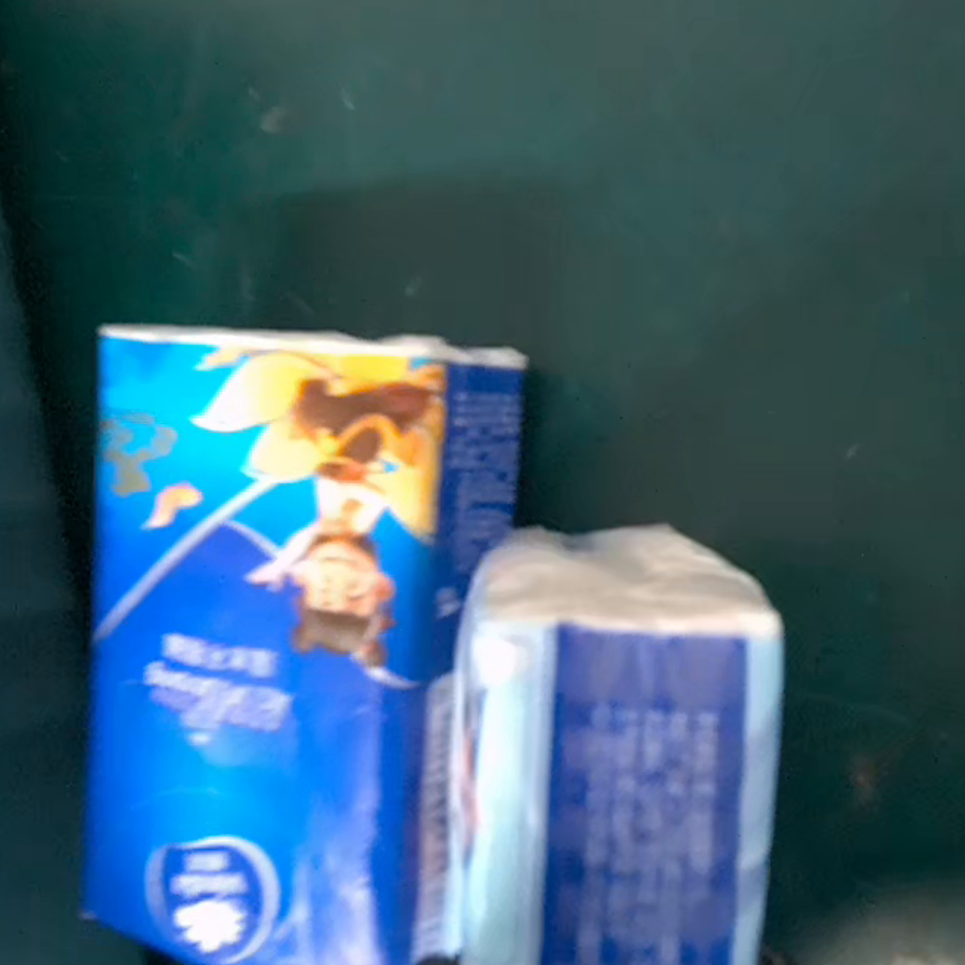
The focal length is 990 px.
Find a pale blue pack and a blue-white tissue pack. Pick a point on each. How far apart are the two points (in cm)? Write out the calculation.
Pale blue pack: at (308, 464), depth ≈ 11.5 cm
Blue-white tissue pack: at (622, 643), depth ≈ 7.4 cm
Gap across the image ≈ 3.6 cm
Depth gap = 11.5 - 7.4 = 4.1 cm
Total distance = √(gap across the image² + depth gap²) = √(3.6² + 4.1²) = 5.5 cm
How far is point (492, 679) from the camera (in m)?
0.075
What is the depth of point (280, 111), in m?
0.154
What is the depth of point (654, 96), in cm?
13.0
